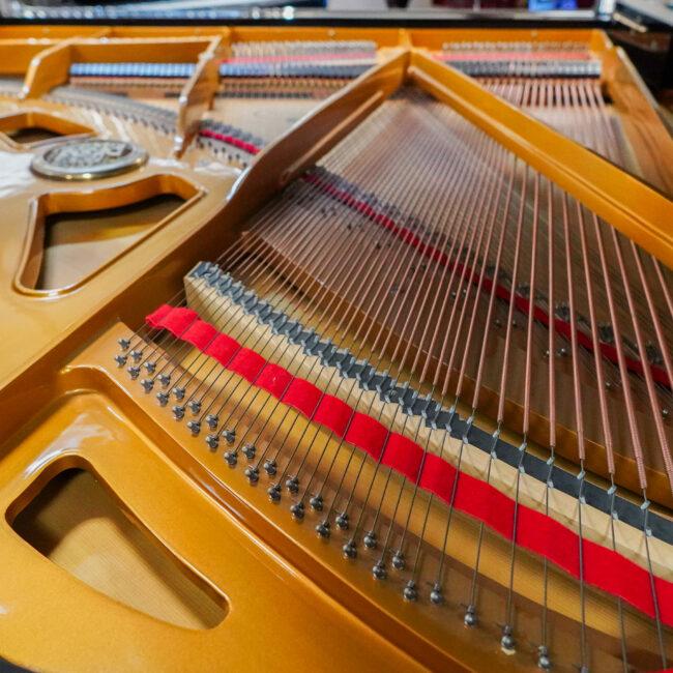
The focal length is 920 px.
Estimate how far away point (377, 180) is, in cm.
102.0
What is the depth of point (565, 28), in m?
1.315
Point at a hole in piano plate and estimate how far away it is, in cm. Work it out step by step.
Pixel: (115, 553)
Edges: (34, 497), (218, 623)
Apparent size = √((218 − 34)² + (623 − 497)²) = 223 px
True size ≈ 16.8 cm
Depth = focal length × true size ÷ apparent size = 920 × 16.8 ÷ 223 = 69.3 cm
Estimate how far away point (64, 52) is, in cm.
123.2
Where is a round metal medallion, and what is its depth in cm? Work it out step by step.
Pixel: (88, 159)
Edges: (30, 165), (146, 153)
Apparent size = √((146 − 30)² + (165 − 153)²) = 117 px
True size ≈ 12.4 cm
Depth = focal length × true size ÷ apparent size = 920 × 12.4 ÷ 117 = 97.5 cm
